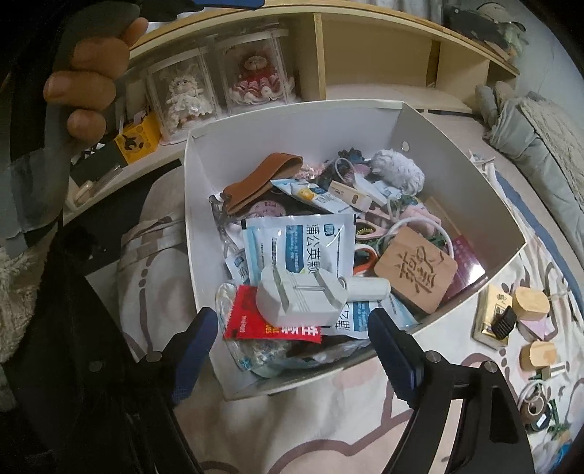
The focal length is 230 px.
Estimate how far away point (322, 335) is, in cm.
14.8
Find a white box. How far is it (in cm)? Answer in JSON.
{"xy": [223, 150], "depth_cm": 24.9}
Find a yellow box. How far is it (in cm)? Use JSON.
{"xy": [137, 142], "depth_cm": 39.7}
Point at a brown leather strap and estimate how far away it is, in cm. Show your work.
Pixel: (278, 165)
Opposite edges: (225, 200), (296, 155)
Span in the image = sqrt((296 - 225)^2 + (200 - 155)^2) = 84 px
Actual span: about 10.0 cm
Depth = focal length * actual span / span in the image = 230 * 10.0 / 84 = 27.4 cm
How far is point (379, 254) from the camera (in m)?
0.215
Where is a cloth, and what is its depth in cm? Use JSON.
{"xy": [343, 422], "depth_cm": 16.4}
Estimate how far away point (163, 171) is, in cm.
43.6
